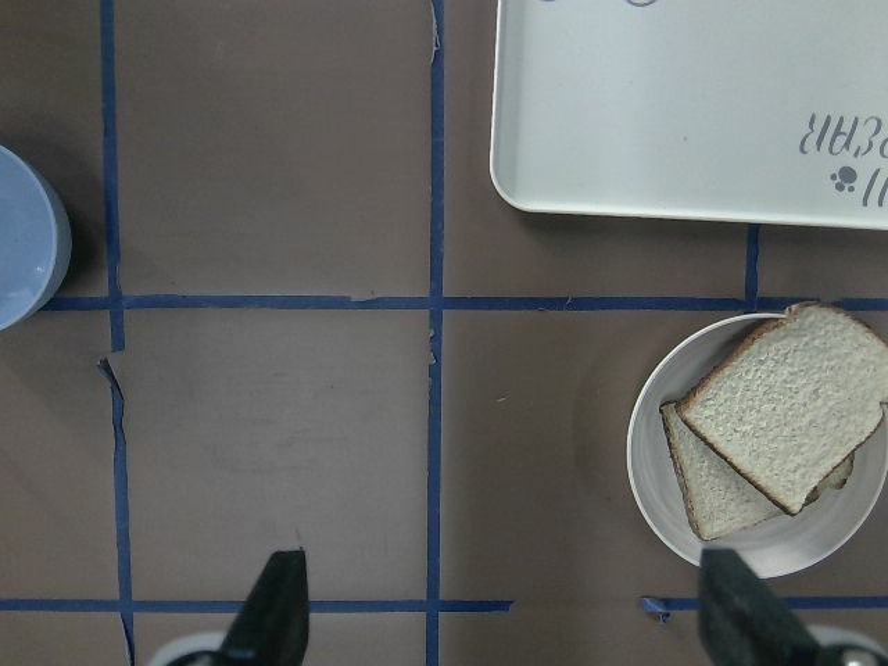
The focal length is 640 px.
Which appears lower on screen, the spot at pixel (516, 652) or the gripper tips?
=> The spot at pixel (516, 652)
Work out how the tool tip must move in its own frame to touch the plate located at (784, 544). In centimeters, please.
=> right 24.5; down 14.1; forward 32.4
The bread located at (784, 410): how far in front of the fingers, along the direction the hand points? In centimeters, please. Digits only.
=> 30.0
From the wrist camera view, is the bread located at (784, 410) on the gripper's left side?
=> No
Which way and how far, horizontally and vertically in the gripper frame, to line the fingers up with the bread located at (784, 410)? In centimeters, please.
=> right 22.6; down 3.0
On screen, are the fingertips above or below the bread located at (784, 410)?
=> Below
